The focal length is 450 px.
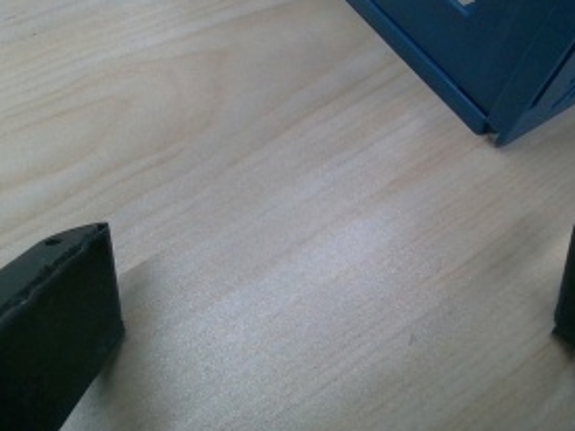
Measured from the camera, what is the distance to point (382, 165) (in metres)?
0.117

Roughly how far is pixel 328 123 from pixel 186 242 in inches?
1.95

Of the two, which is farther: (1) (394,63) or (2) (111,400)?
(1) (394,63)

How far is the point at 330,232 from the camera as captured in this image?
0.358 feet

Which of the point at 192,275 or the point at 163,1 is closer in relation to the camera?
the point at 192,275

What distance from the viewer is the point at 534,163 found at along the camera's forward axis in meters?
0.117

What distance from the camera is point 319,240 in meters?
0.108

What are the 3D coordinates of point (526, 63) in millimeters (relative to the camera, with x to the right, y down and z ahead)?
(52, -33, 97)

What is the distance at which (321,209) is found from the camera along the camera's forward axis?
4.40 inches

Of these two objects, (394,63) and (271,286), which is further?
(394,63)

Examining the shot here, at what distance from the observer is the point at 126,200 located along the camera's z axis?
11.3 centimetres

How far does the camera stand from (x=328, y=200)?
113mm

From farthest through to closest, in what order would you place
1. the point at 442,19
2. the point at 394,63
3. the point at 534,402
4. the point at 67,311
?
the point at 394,63 → the point at 442,19 → the point at 534,402 → the point at 67,311

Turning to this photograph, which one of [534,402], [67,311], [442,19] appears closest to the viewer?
[67,311]

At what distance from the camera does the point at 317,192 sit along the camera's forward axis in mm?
114

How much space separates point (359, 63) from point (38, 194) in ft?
0.313

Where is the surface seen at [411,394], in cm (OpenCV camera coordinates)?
(2.6, 3.7, 9.3)

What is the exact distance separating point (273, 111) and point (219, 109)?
0.015 m

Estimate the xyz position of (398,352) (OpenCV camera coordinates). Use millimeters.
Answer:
(24, 29, 96)

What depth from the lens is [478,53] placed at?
10.7 centimetres

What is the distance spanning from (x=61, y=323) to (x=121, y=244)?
4.0cm

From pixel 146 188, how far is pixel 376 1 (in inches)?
3.38

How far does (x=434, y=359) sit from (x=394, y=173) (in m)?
0.046
